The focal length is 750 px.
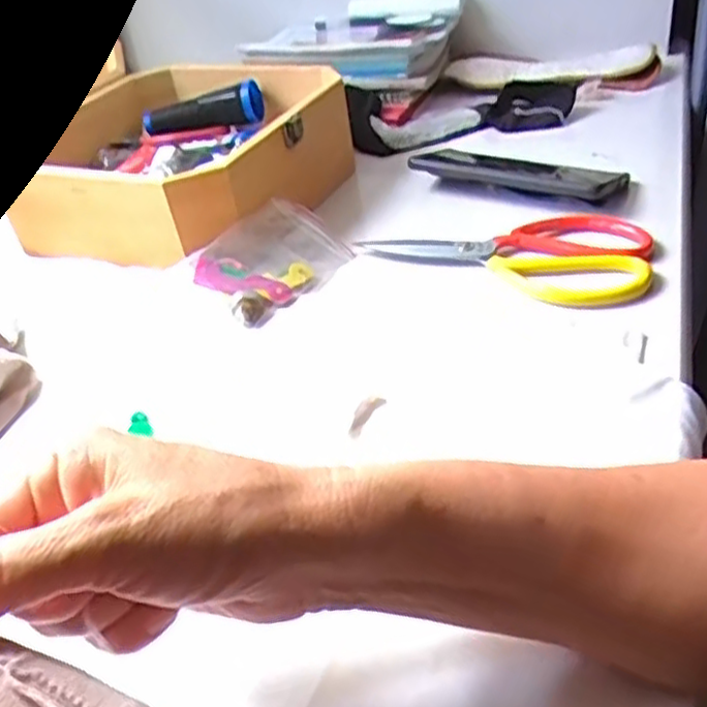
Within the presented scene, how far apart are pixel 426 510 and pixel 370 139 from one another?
1.753 feet

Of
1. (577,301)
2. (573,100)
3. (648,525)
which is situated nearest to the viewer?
(648,525)

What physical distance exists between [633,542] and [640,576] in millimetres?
12

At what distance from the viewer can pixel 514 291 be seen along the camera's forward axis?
48.9cm

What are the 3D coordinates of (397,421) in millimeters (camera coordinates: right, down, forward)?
(30, 46, 504)

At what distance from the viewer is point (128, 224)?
54.8 centimetres

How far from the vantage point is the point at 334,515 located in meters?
0.227

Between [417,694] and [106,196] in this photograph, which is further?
[106,196]

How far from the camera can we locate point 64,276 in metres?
0.577

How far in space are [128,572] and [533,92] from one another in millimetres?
649

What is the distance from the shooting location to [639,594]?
25.2cm

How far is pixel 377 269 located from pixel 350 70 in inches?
11.96

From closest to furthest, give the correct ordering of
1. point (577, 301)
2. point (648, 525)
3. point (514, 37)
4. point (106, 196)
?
point (648, 525)
point (577, 301)
point (106, 196)
point (514, 37)

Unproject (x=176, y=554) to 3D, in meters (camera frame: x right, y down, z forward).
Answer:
(-0.050, 0.057, 0.211)

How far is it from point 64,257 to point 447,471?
0.459 m

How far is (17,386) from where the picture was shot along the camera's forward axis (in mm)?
447

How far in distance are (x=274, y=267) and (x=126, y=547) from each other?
0.337 m

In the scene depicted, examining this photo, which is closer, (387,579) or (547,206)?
(387,579)

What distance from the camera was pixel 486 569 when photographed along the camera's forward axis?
245 millimetres

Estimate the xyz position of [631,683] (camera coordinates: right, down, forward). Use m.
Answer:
(0.101, 0.120, 0.271)

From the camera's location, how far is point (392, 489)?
0.770 ft

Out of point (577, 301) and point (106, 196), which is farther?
point (106, 196)

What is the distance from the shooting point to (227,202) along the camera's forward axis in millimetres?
524
